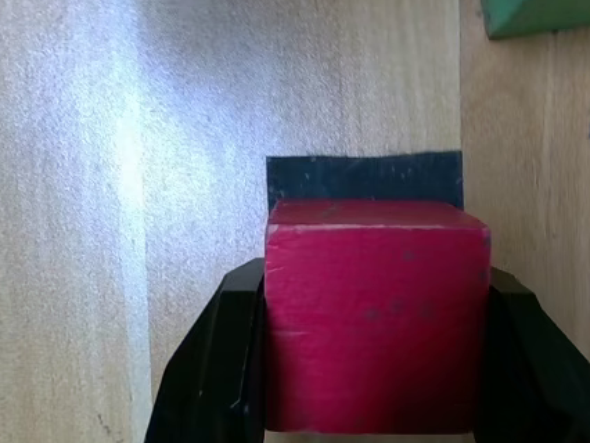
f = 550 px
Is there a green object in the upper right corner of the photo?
Yes, there is.
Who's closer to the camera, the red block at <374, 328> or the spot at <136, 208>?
the red block at <374, 328>
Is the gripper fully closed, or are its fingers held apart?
The gripper is open to some extent, with its fingers apart on either side of a block.
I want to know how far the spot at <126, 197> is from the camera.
~144 millimeters
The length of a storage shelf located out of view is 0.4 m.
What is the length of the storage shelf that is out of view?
The length of the storage shelf is 0.4 m.
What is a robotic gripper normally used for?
A robotic gripper is normally used for grasping, holding and moving objects.
